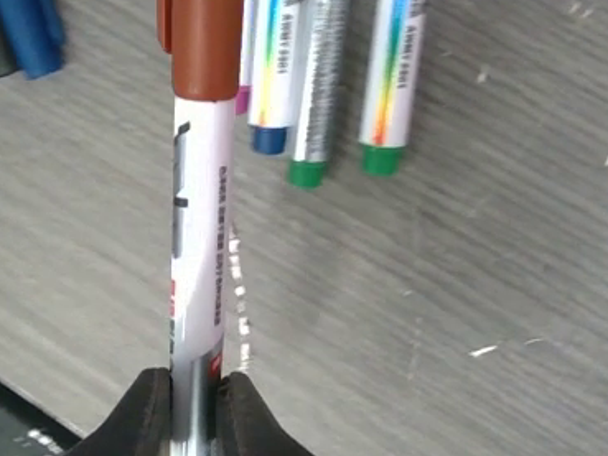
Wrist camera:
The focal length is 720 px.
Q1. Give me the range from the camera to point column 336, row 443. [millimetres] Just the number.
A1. 221

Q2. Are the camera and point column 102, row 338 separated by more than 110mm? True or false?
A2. True.

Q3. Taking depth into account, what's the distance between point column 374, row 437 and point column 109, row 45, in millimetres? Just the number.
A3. 138

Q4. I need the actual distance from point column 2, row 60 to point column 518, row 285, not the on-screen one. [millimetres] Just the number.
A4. 153

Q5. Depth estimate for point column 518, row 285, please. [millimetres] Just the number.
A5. 190

